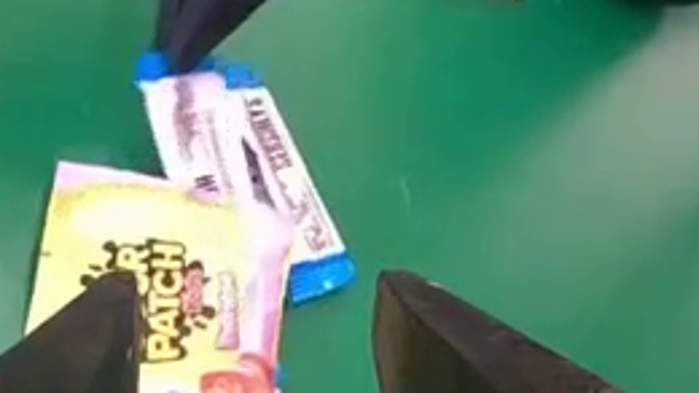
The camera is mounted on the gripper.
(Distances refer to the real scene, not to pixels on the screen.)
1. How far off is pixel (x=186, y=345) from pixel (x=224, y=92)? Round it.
10 cm
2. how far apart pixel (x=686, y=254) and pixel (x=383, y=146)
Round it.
18 cm
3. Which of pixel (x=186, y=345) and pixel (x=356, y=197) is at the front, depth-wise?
pixel (x=186, y=345)
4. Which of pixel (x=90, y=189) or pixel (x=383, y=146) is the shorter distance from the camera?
pixel (x=90, y=189)
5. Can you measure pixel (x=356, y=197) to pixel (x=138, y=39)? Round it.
11 cm
